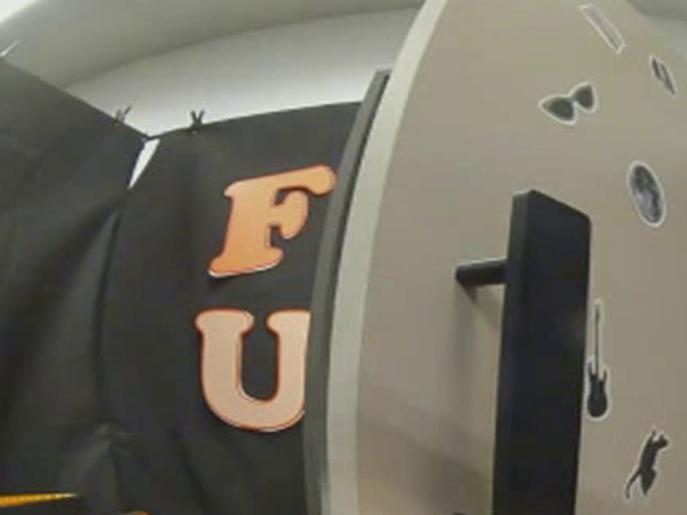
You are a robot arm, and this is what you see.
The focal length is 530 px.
1. Pixel (243, 456) is how far from the camera?
(A) 1.057 m (B) 0.532 m (C) 1.490 m (D) 0.750 m
A
2. Pixel (519, 40) is how far from the camera?
(A) 0.221 m (B) 0.141 m (C) 0.090 m
A
3. Distance of pixel (490, 350) from the lens?
(A) 1.666 m (B) 0.171 m (C) 0.780 m (D) 0.366 m
B
4. Taking depth into account, what's the distance between pixel (243, 456) and pixel (519, 40)?
(A) 1.682 m (B) 1.078 m
B
5. What's the z-distance of pixel (207, 100) from the camera?
(A) 2.189 m (B) 1.172 m
A
6. Compute the depth difference, pixel (321, 90) minus pixel (238, 491).
(A) 0.978 m (B) 1.537 m
A
